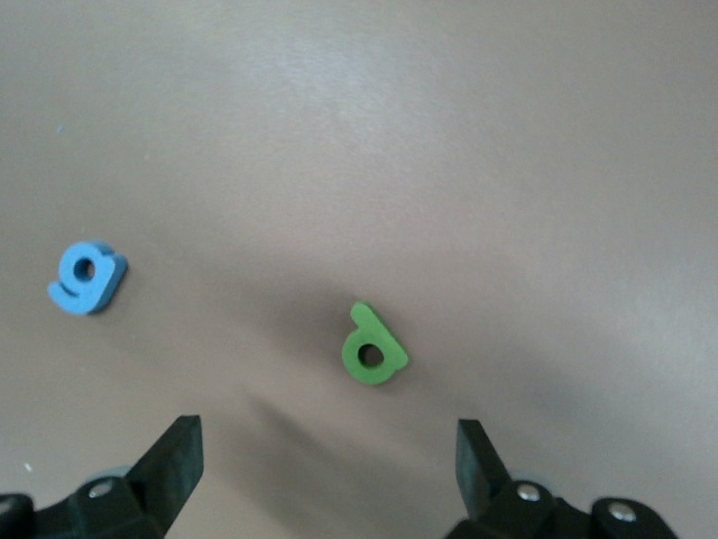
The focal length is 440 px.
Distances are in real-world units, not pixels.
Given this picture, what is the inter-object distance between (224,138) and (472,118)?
0.334 ft

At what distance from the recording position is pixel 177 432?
13.4 cm

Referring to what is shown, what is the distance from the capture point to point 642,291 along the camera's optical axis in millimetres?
173

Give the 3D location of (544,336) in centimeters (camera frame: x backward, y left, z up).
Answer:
(-17.9, -7.6, -2.7)

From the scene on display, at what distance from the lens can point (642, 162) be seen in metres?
0.167

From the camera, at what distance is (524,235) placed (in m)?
0.175

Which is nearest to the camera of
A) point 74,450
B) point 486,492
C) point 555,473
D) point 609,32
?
point 486,492

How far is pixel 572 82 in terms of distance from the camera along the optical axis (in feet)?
0.543

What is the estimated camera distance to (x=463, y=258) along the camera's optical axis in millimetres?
178

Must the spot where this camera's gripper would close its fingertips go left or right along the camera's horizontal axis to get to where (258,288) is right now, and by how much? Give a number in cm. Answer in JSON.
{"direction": "left", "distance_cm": 3.4}

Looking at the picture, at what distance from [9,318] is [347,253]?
0.163 meters

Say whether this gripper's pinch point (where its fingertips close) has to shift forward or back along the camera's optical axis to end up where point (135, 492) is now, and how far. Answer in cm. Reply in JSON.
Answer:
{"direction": "back", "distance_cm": 5.2}

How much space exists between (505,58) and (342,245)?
97mm

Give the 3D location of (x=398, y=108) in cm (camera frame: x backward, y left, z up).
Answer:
(-17.3, -1.5, 6.5)

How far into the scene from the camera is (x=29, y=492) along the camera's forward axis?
213mm

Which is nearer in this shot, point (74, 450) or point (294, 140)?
point (294, 140)

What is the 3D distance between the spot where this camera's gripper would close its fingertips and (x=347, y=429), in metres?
0.031

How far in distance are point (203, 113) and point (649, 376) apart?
214 mm

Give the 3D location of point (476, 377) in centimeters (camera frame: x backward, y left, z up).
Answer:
(-18.4, -4.9, -4.5)

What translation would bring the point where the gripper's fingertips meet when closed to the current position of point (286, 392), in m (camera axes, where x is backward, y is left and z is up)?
(-0.029, 0.023, 0.006)

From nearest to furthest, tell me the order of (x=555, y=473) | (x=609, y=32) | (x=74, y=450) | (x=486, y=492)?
(x=486, y=492)
(x=609, y=32)
(x=555, y=473)
(x=74, y=450)

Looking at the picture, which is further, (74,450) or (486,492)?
(74,450)

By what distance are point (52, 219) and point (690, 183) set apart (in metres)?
0.268

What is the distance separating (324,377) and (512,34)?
15.8cm

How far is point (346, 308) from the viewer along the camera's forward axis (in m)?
0.186

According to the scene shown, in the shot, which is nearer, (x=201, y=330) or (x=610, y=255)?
(x=610, y=255)

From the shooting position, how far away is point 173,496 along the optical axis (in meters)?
0.126
